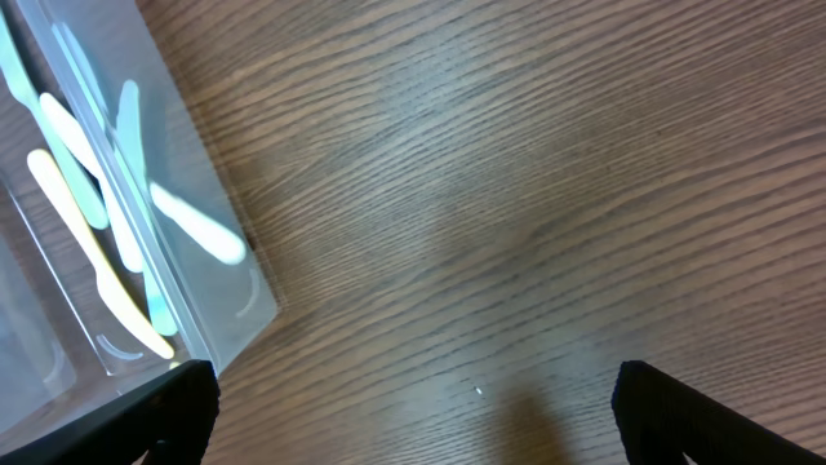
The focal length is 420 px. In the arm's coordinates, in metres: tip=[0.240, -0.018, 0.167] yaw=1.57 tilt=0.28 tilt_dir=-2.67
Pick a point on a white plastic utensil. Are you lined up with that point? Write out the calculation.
White plastic utensil: at (44, 169)
Where the gripper would land: (446, 236)
Offset right in the picture: about -0.285 m
Offset up in the picture: about 0.040 m
Picture right, in the arm's axes = (cos(yaw), sin(yaw)) = (cos(1.57), sin(1.57)) = (0.001, 1.000)
Picture up, in the arm's axes = (-sin(yaw), cos(yaw)) = (-1.000, 0.001)
Move = offset right * picture right + offset up * picture up = -0.285 * (0.001, 1.000) + 0.040 * (-1.000, 0.001) = (-0.040, -0.285) m
Target = tip + move = (0.240, -0.018) + (-0.040, -0.285) = (0.200, -0.303) m
Distance to move = sqrt((-0.040)^2 + (-0.285)^2) = 0.288 m
Lined up (within 0.02 m)? 0.288 >= 0.02, so no
